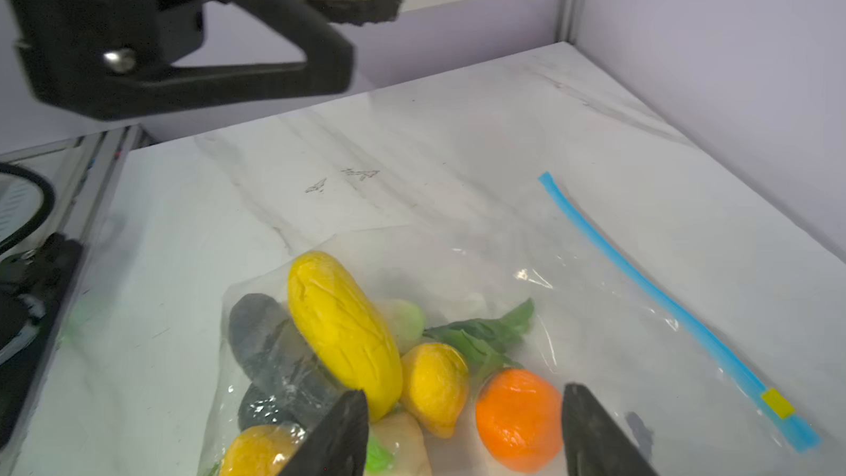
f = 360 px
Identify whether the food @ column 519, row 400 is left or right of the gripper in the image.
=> right
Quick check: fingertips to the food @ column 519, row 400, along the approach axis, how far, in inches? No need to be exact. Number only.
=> 4
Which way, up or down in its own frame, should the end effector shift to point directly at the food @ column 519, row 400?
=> down
